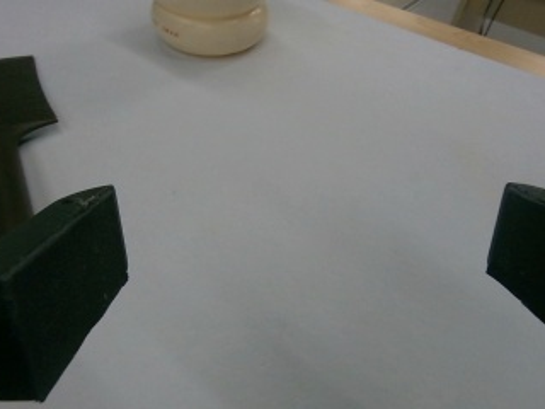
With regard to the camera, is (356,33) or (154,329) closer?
(154,329)

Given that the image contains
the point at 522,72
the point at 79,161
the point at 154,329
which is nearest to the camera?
the point at 154,329

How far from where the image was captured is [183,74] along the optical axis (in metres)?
0.301

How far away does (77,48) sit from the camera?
1.043ft

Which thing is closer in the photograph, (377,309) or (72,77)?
(377,309)

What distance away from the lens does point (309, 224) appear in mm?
208

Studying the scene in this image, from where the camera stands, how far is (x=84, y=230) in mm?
73

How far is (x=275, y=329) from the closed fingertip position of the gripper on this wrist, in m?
0.075

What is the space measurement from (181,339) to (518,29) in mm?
1574

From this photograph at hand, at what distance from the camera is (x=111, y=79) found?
291mm

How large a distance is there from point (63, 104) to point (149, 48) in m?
0.096

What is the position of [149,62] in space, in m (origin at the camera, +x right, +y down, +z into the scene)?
(-0.103, -0.119, 0.310)

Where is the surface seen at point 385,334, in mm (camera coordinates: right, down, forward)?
(52, 60, 168)

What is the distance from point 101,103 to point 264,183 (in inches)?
5.57

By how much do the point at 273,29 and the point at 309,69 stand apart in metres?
0.077

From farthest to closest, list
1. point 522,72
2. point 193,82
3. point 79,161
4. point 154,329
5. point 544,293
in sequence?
point 522,72
point 193,82
point 79,161
point 154,329
point 544,293

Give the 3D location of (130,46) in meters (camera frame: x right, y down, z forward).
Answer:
(-0.124, -0.138, 0.325)

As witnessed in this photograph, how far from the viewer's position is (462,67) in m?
0.333

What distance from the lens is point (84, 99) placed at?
27.3cm

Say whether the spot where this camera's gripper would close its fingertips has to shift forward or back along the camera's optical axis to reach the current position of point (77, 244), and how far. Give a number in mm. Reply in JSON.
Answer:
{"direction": "back", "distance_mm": 41}

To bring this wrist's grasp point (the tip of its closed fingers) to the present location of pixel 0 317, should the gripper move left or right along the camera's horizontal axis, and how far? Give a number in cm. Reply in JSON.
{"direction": "left", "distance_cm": 5.2}

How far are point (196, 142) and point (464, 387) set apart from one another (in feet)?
0.658

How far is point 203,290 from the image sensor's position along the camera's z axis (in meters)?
0.179

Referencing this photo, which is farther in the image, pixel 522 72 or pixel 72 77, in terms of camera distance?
pixel 522 72

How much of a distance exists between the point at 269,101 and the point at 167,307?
17.4 centimetres

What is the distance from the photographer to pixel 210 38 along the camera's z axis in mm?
302

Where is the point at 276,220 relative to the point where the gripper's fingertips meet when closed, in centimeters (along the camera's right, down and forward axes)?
(-0.9, 0.3, 9.6)
